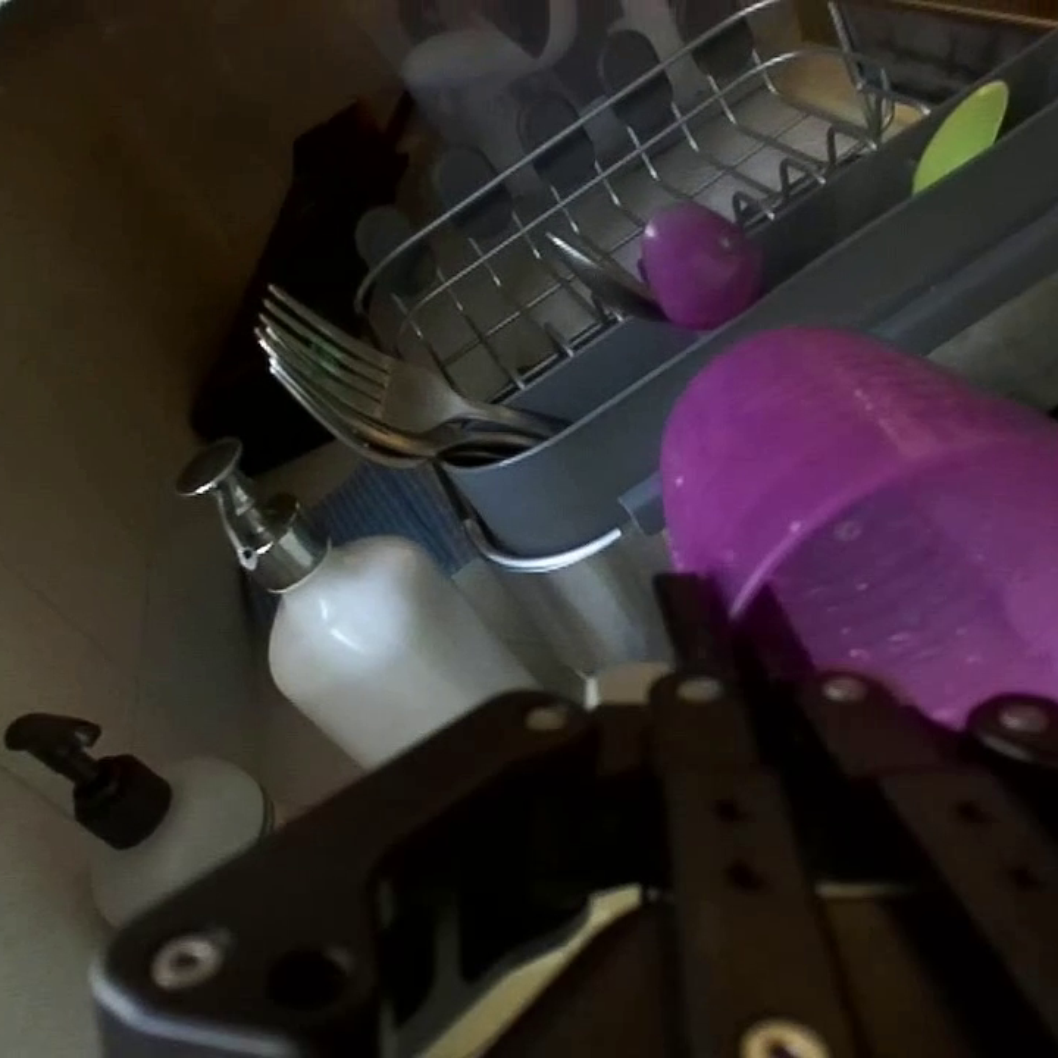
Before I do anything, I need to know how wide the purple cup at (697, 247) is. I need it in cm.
approx. 3.4 centimetres
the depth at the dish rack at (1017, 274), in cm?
approx. 36.0 centimetres
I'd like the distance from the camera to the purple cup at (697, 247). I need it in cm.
approx. 32.5 centimetres
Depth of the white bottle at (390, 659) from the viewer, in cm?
approx. 38.9 centimetres
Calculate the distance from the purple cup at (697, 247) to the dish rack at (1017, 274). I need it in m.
approx. 0.118 metres
